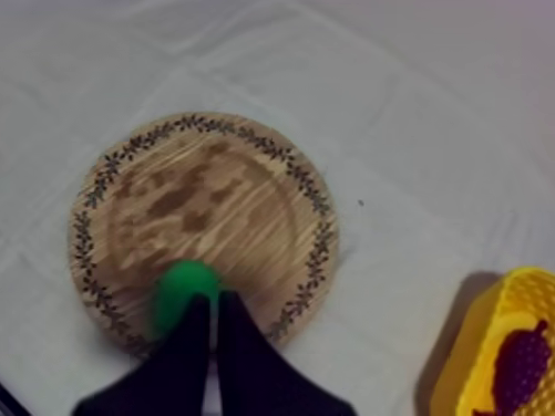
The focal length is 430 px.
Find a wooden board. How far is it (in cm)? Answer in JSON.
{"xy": [206, 193], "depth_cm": 49.7}
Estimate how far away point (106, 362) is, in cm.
43.0
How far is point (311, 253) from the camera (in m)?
0.47
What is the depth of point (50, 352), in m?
0.43
